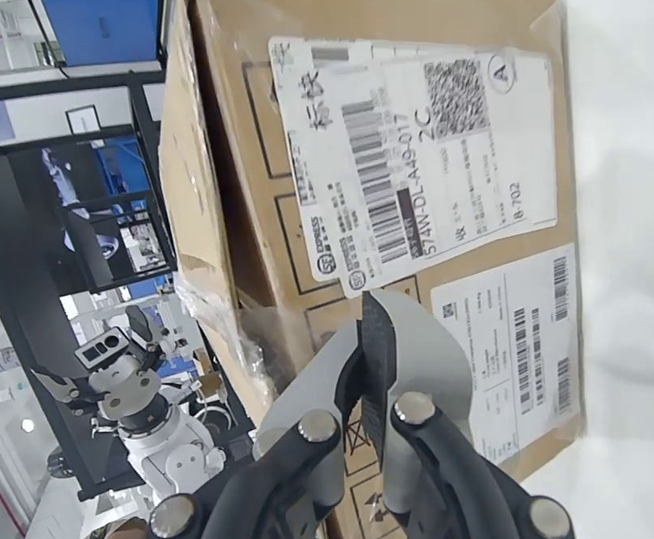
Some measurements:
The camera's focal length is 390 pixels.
Estimate the true distance between the point at 460,111 and the point at 590,303. Measure in cm. Tell me briefly. -> approx 12.5 centimetres
Where along the depth axis is the point at 478,156, counting from the camera, in cm? Tell me briefly. -> The depth is 15.9 centimetres.
So how far away from us is the point at 576,272 in this picture, in cm? Tell me briefly. -> Roughly 19.0 centimetres from the viewpoint.
